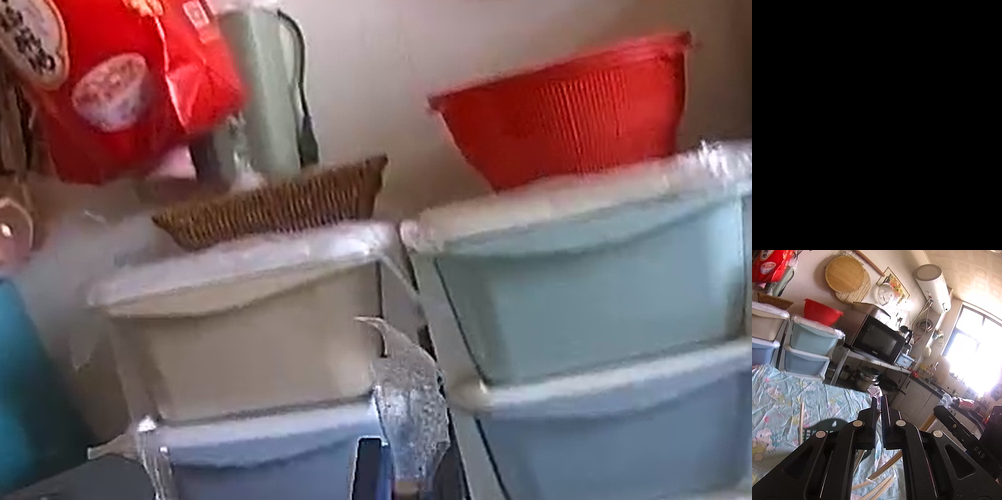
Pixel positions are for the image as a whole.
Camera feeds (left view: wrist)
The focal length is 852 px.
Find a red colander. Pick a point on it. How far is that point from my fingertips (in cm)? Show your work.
Where the fingertips would meet: pixel (412, 494), depth ≈ 12.9 cm
Red colander: pixel (566, 107), depth ≈ 77.2 cm
Forward = object depth - fingertip depth = 77.2 - 12.9 = 64.3 cm
Right of the fingertips ≈ 14.9 cm
Down from the fingertips ≈ -17.9 cm
Straight-line distance = √(forward² + right² + down²) = √(64.3² + 14.9² + (-17.9)²) = 68.4 cm
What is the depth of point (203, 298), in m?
0.830
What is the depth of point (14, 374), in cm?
110.9
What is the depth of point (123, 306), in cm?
85.0
